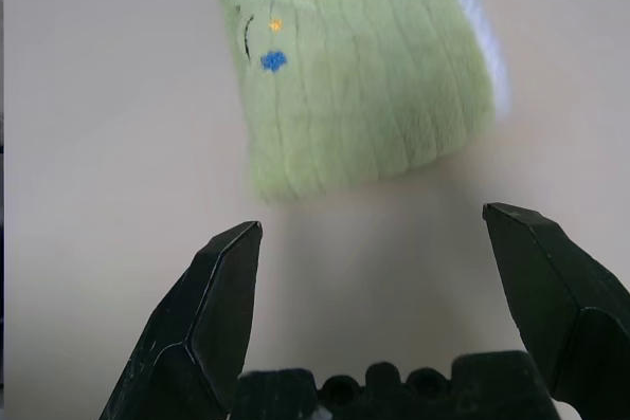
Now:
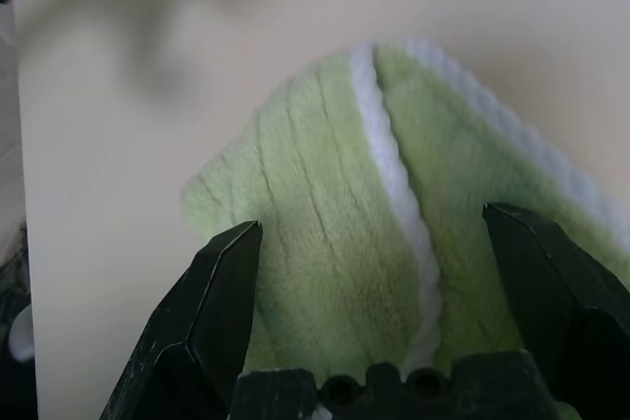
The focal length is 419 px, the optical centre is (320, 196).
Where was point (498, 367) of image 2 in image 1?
on the gripper
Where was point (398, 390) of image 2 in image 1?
on the gripper
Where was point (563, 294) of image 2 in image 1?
on the gripper
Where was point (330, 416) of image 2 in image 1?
on the gripper
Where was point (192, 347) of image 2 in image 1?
on the gripper
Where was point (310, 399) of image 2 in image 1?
on the gripper
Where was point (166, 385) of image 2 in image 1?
on the gripper
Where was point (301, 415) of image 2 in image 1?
on the gripper
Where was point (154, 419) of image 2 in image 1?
on the gripper
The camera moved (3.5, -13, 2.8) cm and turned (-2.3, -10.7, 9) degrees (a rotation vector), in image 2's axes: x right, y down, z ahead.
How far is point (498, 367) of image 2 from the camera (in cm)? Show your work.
Match in image 1: it moves with the camera, so can't triangulate
Estimated depth ≈ 6.3 cm
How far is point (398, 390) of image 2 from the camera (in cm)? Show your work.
Match in image 1: it moves with the camera, so can't triangulate
Estimated depth ≈ 6.3 cm
